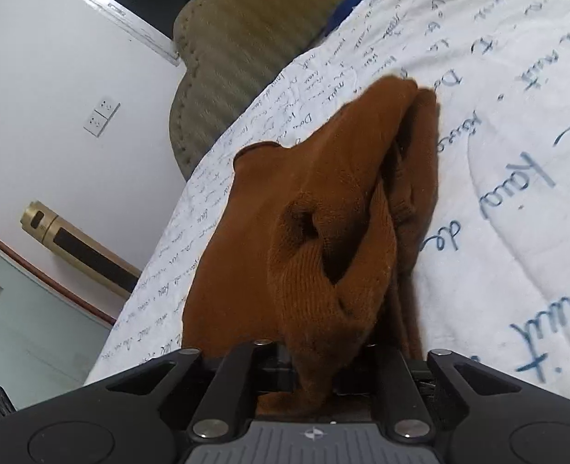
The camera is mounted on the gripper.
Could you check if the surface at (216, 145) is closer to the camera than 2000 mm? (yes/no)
Yes.

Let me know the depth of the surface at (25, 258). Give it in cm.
Maybe 124.9 cm.

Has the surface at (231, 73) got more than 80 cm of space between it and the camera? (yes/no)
Yes.

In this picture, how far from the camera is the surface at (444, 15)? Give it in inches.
It's roughly 10.6 in from the lens.

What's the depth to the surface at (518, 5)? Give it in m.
Roughly 0.173 m from the viewpoint.

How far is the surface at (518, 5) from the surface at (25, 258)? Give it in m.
That's roughly 1.776 m.

